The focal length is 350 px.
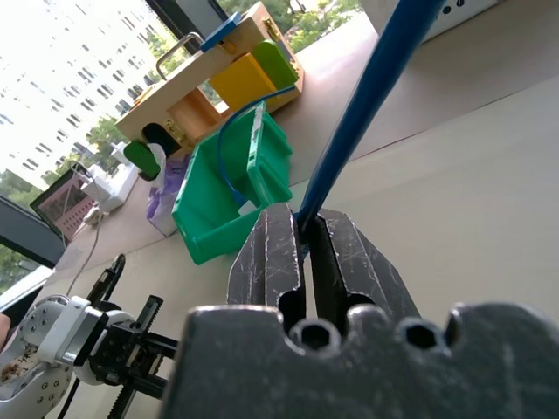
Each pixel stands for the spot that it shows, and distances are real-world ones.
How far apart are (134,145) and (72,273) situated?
1.065 feet

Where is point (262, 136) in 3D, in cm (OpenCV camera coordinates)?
(-1.9, -8.4, 40.3)

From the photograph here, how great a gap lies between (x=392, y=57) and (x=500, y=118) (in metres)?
0.288

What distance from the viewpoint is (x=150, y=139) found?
611 millimetres

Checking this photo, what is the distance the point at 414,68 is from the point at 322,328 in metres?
0.425

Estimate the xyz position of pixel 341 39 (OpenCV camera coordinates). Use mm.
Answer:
(110, -294, 594)

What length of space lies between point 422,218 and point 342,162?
0.750 ft

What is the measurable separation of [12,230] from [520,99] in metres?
1.673

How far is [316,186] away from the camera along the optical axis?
0.262ft

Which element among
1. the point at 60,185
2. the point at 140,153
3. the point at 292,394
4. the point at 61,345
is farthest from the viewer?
the point at 60,185

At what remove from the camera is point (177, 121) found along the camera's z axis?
58.7 centimetres

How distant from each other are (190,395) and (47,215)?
4.497ft

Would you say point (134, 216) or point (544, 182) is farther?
point (134, 216)

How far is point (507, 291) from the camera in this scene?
0.207 meters

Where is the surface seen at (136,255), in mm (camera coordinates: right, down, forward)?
(-240, 81, 571)

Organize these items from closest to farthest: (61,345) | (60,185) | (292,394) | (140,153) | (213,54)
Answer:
(292,394) → (61,345) → (213,54) → (140,153) → (60,185)

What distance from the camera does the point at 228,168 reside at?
1.589ft

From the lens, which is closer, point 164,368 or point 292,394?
point 292,394

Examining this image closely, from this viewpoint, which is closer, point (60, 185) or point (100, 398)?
point (100, 398)

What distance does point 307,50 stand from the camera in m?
0.671

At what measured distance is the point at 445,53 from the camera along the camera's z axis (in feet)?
1.284

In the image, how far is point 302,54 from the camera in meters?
0.675

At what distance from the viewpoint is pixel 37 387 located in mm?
315
